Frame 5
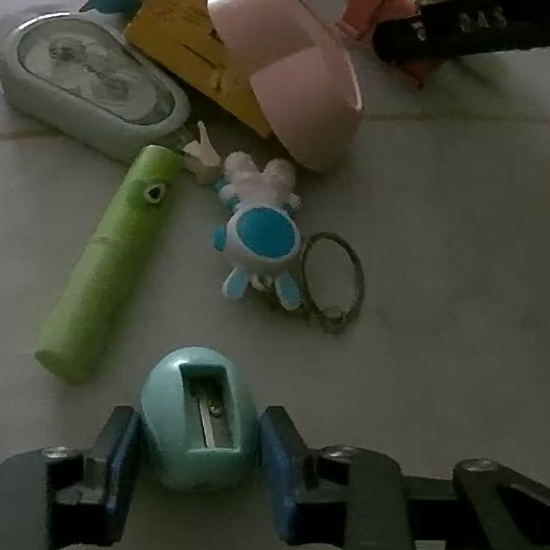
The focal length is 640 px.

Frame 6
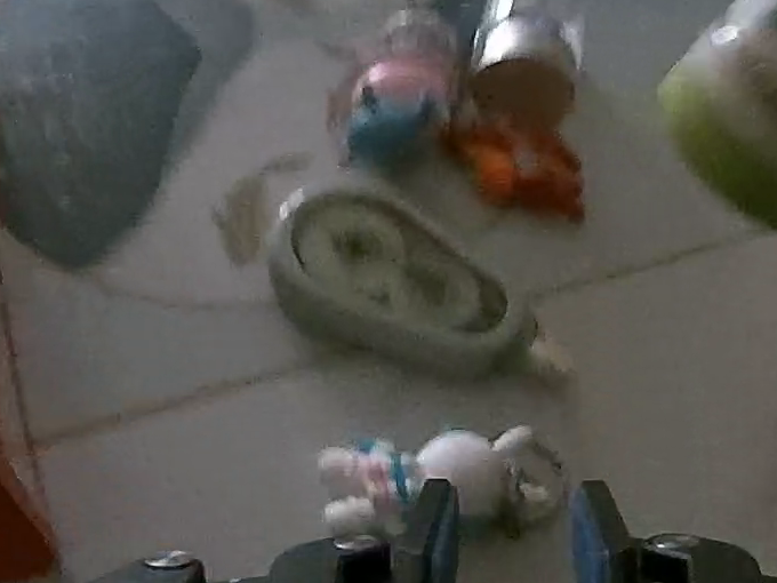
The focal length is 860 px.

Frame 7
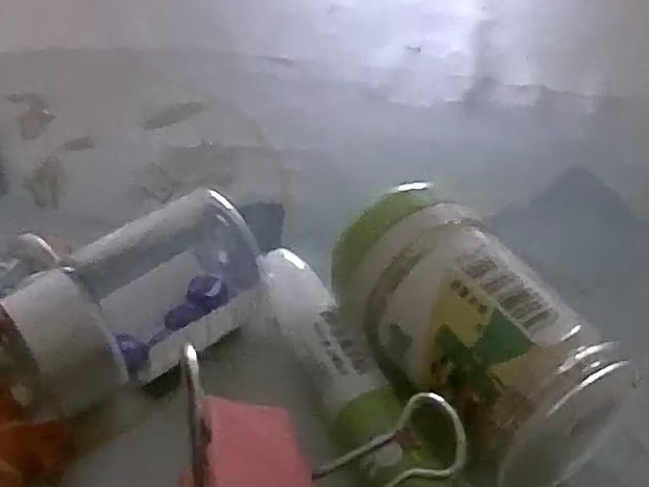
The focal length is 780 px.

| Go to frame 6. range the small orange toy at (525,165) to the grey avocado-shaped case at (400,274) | 7 cm |
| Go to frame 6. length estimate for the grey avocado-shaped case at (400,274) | 8 cm |
